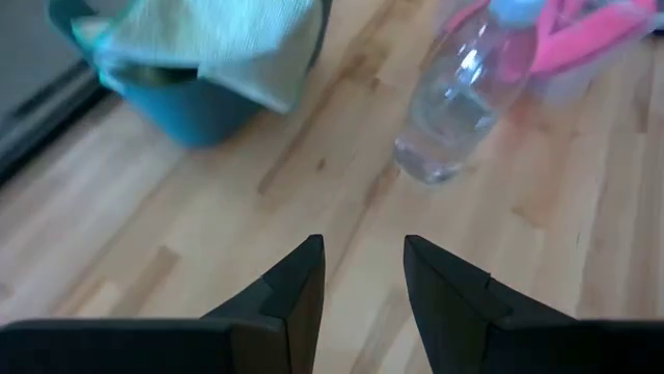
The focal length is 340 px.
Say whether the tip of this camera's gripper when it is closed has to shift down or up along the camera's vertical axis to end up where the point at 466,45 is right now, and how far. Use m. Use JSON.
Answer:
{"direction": "up", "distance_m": 0.132}

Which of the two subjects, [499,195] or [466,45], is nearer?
[466,45]

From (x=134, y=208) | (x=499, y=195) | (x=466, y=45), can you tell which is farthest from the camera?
(x=499, y=195)

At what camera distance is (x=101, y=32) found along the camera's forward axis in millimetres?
271

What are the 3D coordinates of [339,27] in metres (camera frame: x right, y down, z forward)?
(0.007, -0.242, 0.500)

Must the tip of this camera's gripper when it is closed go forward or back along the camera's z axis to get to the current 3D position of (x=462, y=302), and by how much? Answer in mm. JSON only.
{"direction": "back", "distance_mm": 43}

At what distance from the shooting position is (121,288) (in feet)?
1.05

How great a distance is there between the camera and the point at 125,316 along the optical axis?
12.26 inches

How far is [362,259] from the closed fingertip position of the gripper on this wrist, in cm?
24.7

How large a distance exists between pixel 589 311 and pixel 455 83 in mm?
276

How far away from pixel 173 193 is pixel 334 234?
0.18m

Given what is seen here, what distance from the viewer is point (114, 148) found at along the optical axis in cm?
38.4

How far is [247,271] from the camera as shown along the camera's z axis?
1.105 ft

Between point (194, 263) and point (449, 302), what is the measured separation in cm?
31.5

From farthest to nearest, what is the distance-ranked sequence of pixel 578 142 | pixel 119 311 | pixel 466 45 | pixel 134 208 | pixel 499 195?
pixel 578 142, pixel 499 195, pixel 134 208, pixel 119 311, pixel 466 45

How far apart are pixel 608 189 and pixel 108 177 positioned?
589 millimetres

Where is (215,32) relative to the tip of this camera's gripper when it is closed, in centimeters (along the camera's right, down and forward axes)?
(-10.3, -14.1, 15.0)

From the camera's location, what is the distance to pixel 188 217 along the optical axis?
0.36 metres

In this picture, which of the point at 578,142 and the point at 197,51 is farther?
the point at 578,142

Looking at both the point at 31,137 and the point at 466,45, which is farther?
the point at 31,137

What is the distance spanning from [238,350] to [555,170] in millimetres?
478

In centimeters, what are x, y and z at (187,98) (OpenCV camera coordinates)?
(-13.1, -8.2, 29.7)

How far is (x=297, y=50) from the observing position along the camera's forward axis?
296 mm

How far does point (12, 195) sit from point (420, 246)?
0.44 metres

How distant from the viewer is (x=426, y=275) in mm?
85

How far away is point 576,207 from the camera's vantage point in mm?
396

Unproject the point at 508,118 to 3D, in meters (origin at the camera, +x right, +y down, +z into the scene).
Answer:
(0.234, -0.095, 0.448)
